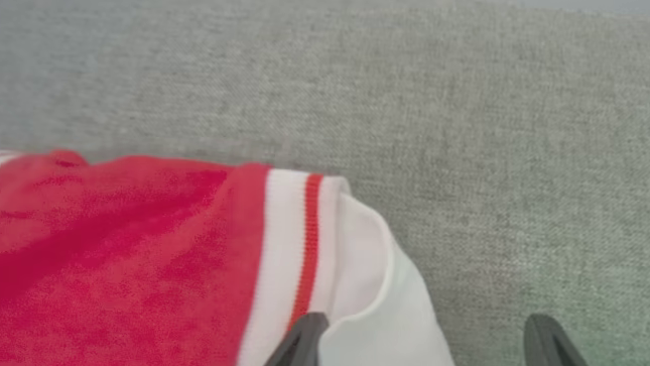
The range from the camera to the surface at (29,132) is 17 cm.
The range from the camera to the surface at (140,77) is 17 cm.
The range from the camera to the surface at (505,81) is 16 cm.
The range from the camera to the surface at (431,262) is 13 cm.
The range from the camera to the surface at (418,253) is 14 cm.
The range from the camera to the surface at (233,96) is 17 cm.
